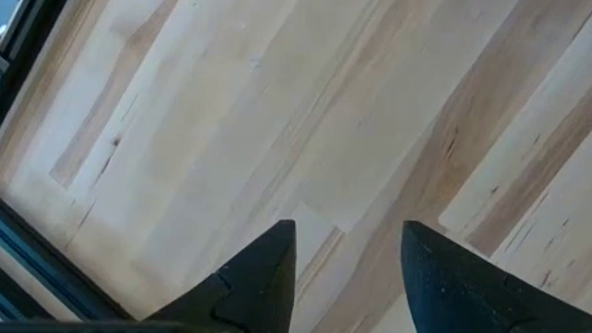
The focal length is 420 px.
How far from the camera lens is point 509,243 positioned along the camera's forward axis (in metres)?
0.28

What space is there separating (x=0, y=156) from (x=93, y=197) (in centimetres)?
10.9

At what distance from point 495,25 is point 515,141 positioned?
81 mm

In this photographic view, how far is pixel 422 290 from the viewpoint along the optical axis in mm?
89

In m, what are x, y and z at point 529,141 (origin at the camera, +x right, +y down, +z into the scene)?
(0.159, -0.017, 0.279)

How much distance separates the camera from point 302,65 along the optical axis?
0.32 m

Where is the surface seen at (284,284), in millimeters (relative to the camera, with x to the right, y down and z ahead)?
(-2, 23, 84)

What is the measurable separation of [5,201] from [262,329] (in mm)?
432

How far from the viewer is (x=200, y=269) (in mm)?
351

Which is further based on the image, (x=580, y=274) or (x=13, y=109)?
(x=13, y=109)

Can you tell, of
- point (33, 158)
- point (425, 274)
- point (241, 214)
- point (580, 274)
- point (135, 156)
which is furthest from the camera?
point (33, 158)

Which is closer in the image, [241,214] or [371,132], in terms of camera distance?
[371,132]

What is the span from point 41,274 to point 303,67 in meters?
0.29

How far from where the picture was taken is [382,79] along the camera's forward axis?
0.31 meters

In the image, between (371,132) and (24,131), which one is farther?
(24,131)

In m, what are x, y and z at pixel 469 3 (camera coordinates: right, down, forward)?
(0.121, -0.114, 0.288)

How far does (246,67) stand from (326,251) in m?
0.16

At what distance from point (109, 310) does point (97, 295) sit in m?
0.02

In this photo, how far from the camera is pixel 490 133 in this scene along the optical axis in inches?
11.27

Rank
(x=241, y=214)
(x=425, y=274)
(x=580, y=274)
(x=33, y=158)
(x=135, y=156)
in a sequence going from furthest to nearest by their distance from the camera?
(x=33, y=158), (x=135, y=156), (x=241, y=214), (x=580, y=274), (x=425, y=274)

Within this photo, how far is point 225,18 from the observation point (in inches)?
13.35

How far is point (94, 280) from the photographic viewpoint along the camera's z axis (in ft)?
1.25

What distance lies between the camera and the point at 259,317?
0.06 metres
